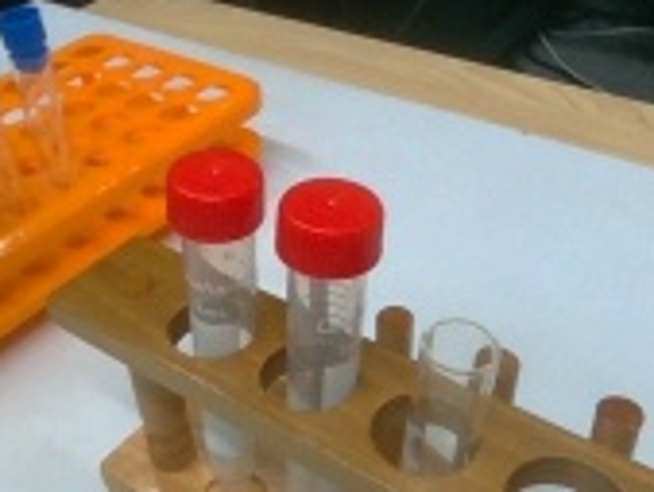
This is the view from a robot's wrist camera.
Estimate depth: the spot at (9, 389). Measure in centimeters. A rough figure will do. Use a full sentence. The distance from the camera to the spot at (9, 389) is 31 centimeters.
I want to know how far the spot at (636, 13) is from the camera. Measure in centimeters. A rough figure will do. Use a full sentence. The spot at (636, 13) has a depth from the camera of 207 centimeters.
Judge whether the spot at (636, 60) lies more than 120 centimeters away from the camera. yes
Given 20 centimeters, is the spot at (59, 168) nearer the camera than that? no
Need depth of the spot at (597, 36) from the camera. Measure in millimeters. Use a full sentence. From the viewpoint of this photo, the spot at (597, 36) is 1983 millimeters away.
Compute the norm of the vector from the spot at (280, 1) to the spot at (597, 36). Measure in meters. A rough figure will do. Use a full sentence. As the crow flies, the spot at (280, 1) to the spot at (597, 36) is 0.76 meters.
